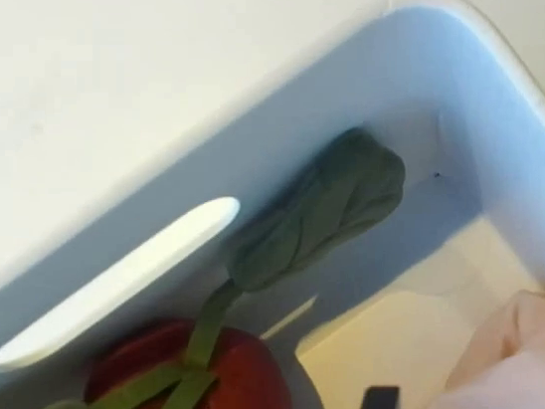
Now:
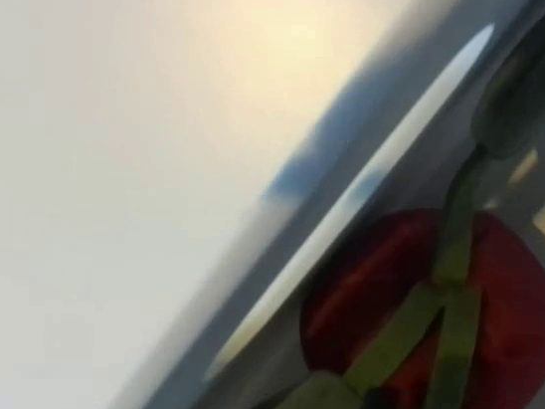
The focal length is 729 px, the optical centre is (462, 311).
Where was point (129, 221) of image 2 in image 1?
hidden
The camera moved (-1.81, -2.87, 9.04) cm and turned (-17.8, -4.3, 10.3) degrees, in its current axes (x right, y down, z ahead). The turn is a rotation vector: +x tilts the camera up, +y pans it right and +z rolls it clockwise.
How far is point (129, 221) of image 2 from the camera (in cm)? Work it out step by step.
Same point in image 1: hidden, so can't triangulate
Depth ~ 27.6 cm
